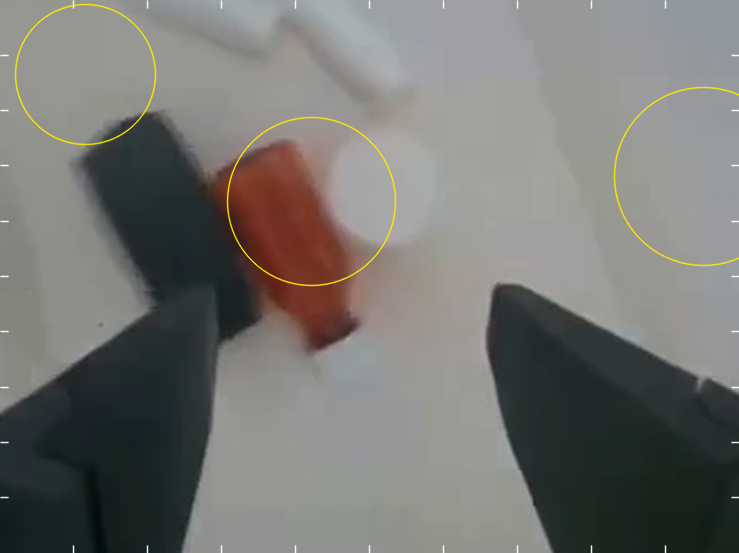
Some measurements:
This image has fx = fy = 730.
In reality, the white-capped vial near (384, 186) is 4.4 centimeters wide.
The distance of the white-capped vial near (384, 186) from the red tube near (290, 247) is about 4.6 centimeters.
